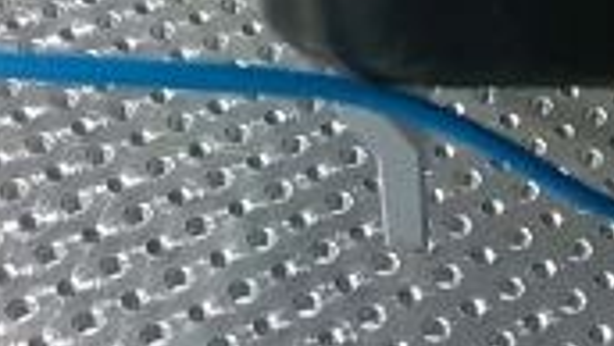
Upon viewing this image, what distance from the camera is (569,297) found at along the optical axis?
0.336 meters

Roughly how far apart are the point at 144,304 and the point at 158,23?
4.71 inches

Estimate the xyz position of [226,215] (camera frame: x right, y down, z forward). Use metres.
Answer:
(-0.025, 0.014, 0.355)

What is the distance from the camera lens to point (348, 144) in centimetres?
37.2

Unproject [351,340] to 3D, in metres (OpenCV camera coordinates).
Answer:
(0.013, 0.050, 0.325)

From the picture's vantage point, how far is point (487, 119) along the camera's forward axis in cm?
37.9

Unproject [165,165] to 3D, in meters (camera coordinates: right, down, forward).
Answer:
(-0.046, -0.002, 0.370)

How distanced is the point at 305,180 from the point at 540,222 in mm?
79

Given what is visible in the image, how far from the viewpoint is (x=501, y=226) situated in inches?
13.77

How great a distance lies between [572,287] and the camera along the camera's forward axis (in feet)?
1.100

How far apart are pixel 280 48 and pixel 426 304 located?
12.0 cm

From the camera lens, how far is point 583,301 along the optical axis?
13.10 inches

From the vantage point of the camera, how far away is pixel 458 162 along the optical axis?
36.7 cm

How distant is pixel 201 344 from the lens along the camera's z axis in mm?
326

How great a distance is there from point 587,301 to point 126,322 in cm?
14.0

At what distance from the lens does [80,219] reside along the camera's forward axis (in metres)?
0.355
